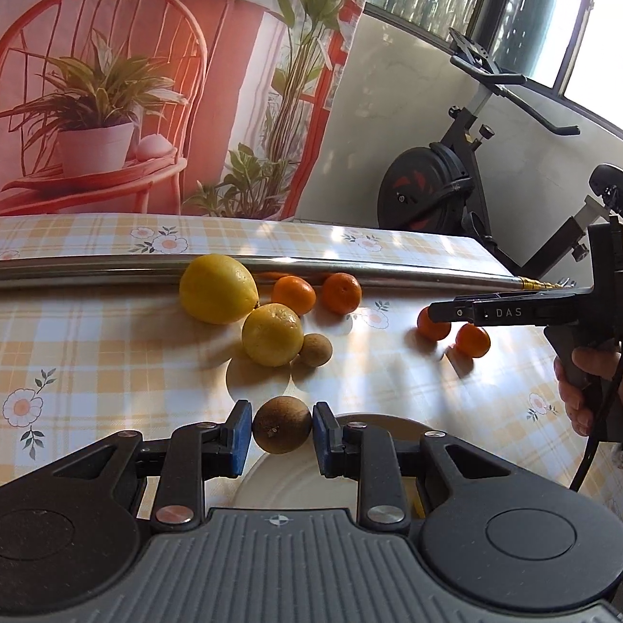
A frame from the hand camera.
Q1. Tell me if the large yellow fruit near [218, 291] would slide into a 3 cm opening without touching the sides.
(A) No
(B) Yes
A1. A

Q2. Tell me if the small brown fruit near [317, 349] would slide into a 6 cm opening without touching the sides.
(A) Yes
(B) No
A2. A

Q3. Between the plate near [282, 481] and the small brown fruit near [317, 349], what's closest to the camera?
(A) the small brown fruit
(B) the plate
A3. B

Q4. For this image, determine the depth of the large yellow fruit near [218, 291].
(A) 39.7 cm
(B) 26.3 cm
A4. B

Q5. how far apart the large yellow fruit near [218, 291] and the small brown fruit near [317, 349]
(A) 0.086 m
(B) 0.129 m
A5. A

